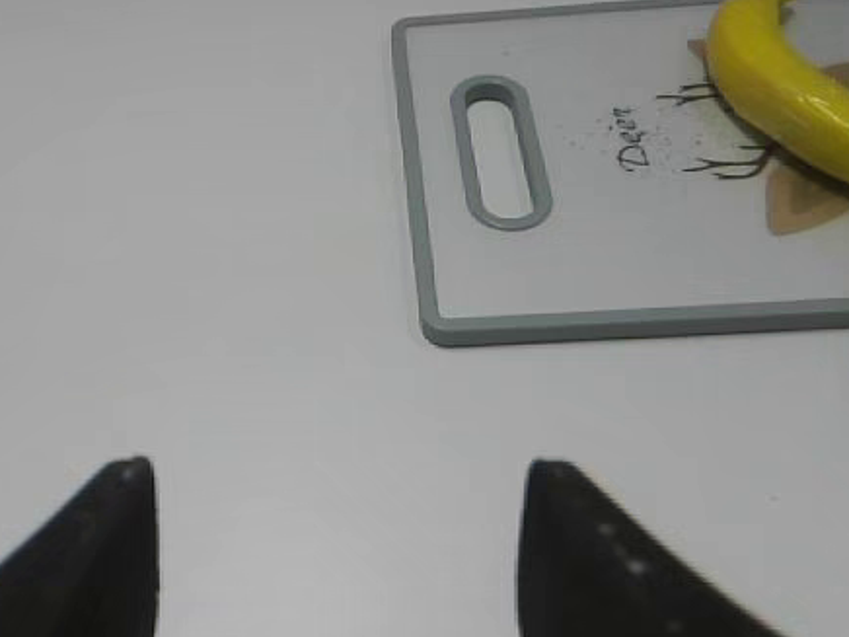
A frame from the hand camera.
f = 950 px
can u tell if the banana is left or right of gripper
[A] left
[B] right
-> B
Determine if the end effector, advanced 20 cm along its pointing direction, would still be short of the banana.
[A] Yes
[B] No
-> A
